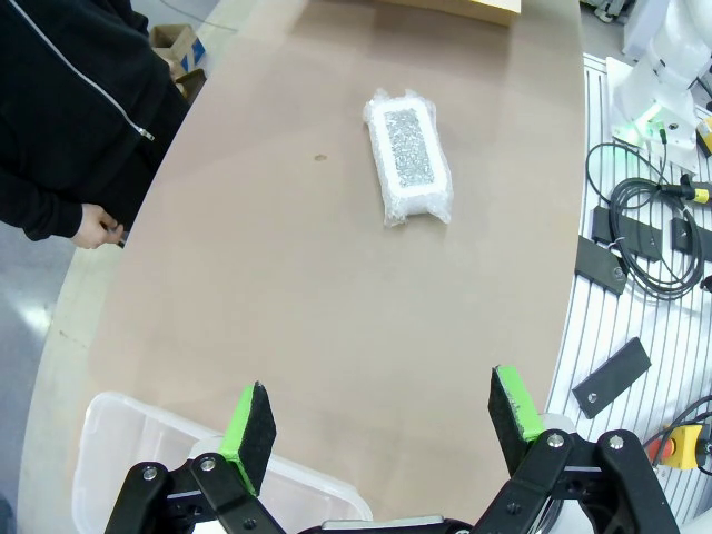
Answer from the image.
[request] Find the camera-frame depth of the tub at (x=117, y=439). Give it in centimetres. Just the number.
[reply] 40.3
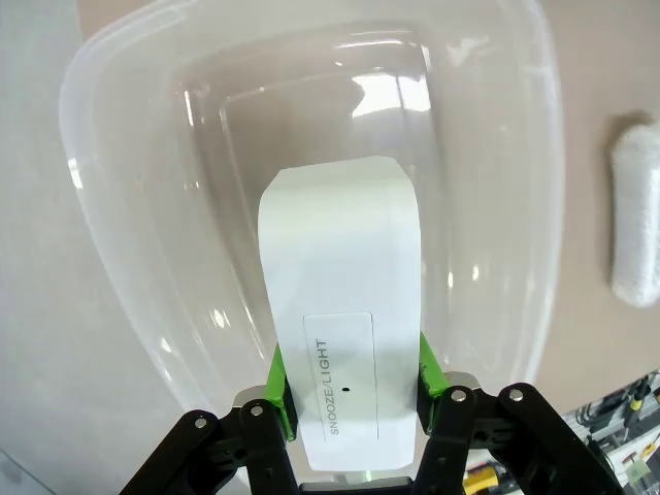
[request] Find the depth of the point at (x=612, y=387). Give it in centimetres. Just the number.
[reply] 40.2
